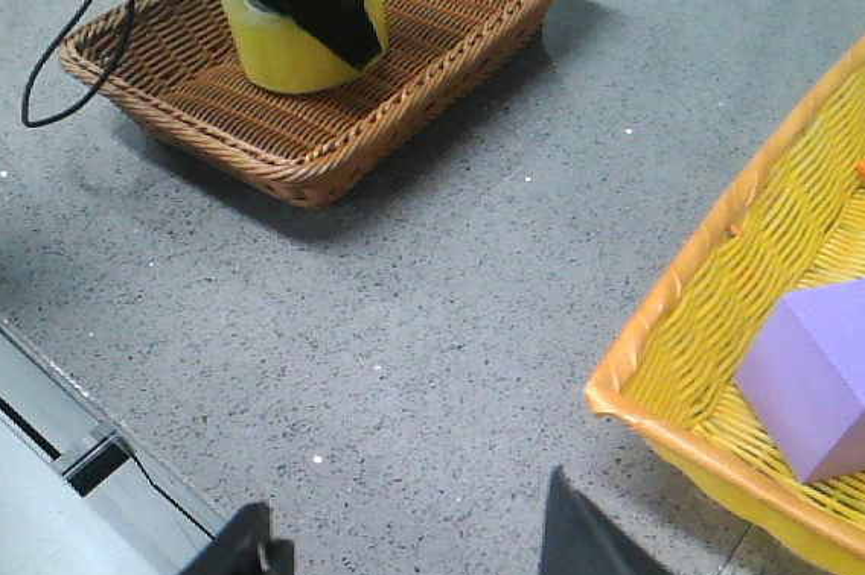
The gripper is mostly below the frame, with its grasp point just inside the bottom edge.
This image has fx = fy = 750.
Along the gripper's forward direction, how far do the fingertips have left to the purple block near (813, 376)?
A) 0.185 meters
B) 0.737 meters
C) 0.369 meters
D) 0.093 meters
A)
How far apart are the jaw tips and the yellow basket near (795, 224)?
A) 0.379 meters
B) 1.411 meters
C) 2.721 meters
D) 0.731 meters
A)
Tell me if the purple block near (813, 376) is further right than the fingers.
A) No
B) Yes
B)
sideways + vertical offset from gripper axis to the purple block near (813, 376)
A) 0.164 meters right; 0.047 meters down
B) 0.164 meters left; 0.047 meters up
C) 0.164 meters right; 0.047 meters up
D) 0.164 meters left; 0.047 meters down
A)
